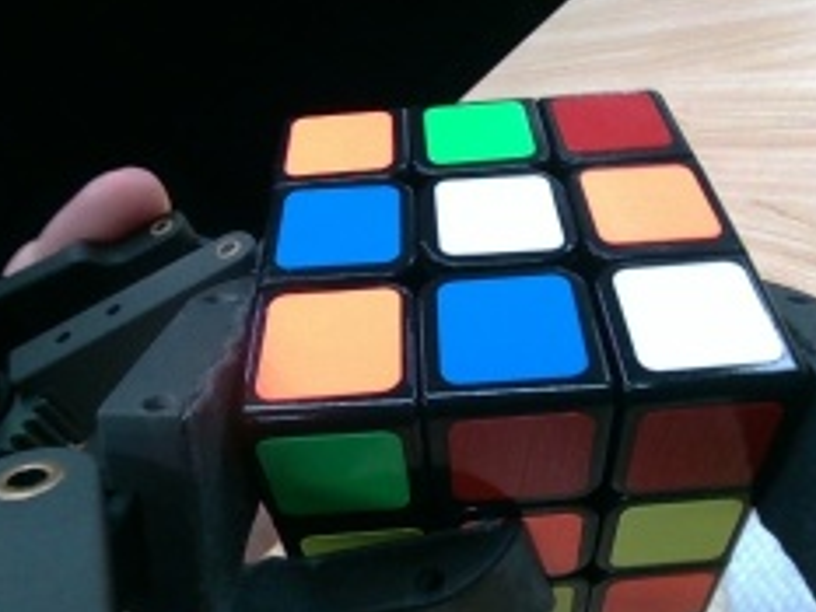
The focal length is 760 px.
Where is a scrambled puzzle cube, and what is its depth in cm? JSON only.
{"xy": [523, 361], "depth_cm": 7.7}
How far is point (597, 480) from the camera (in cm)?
8.2
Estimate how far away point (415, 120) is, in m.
0.110
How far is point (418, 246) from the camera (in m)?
0.089
